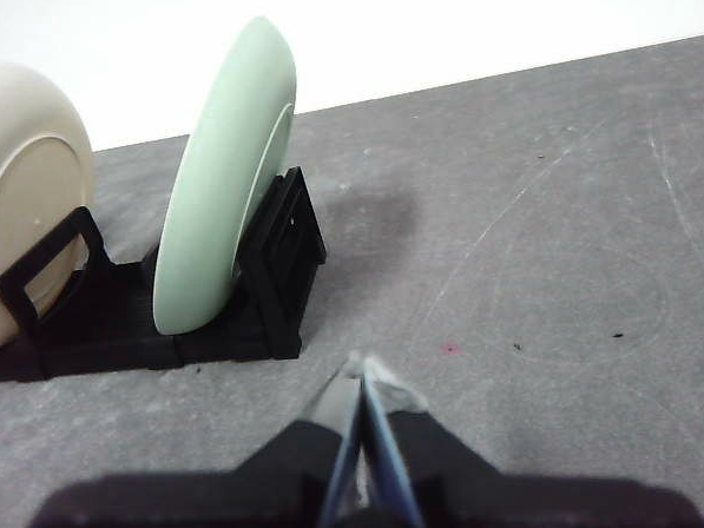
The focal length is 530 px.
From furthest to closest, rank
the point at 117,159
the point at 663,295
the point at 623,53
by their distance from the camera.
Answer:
the point at 117,159 → the point at 623,53 → the point at 663,295

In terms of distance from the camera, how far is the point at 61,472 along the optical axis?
0.292m

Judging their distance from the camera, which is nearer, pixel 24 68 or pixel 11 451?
pixel 11 451

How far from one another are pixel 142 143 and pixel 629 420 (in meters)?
0.765

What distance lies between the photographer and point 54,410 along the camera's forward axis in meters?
0.336

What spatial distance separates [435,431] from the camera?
9.3 centimetres

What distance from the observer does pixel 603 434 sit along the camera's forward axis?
0.237 metres

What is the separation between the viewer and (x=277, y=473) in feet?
0.194

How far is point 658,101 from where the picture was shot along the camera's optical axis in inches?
20.37

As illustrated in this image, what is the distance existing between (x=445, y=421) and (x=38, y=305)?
297 mm

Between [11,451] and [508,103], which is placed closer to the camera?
[11,451]

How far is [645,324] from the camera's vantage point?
285 millimetres

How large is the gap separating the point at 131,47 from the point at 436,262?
59.0cm

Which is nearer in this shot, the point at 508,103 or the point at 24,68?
the point at 24,68

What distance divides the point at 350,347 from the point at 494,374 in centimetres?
8.9

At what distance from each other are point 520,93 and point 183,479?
2.124ft

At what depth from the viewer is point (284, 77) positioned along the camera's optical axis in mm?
292

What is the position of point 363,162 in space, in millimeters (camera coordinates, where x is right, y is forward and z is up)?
(13, 564, 108)

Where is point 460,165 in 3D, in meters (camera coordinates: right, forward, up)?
(0.103, 0.502, 0.093)

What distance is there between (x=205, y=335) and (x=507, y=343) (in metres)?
0.181

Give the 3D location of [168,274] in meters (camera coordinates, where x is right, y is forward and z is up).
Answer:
(-0.087, 0.253, -0.005)

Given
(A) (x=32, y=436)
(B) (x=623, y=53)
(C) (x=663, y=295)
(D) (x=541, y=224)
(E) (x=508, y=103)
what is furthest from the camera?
(B) (x=623, y=53)

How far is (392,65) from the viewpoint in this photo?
0.712m
